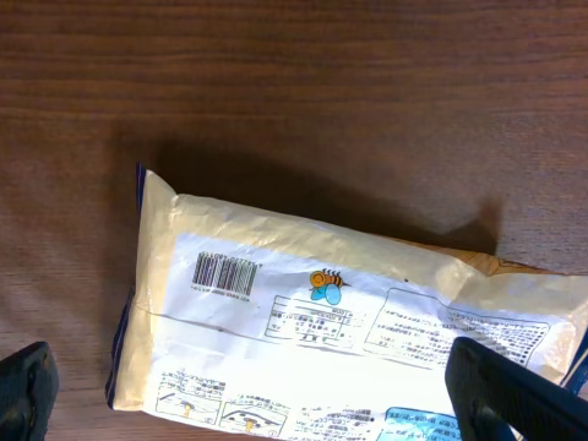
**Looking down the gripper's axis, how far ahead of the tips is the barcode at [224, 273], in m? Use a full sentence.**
Along the gripper's pointing direction, the barcode at [224, 273] lies ahead of the fingertips by 0.067 m.

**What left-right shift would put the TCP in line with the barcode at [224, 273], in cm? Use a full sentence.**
To line the gripper up with the barcode at [224, 273], it needs to move 1.2 cm left.

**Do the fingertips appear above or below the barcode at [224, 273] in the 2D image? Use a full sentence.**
The fingertips appear below the barcode at [224, 273] in the 2D image.

